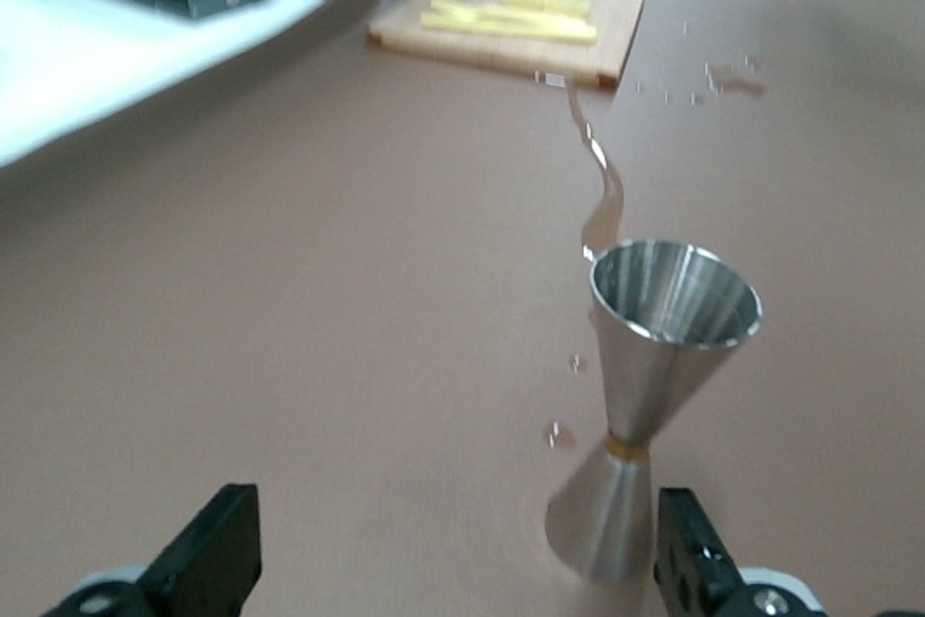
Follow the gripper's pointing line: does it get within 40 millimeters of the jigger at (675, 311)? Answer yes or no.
No
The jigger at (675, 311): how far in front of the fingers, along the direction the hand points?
About 2 inches
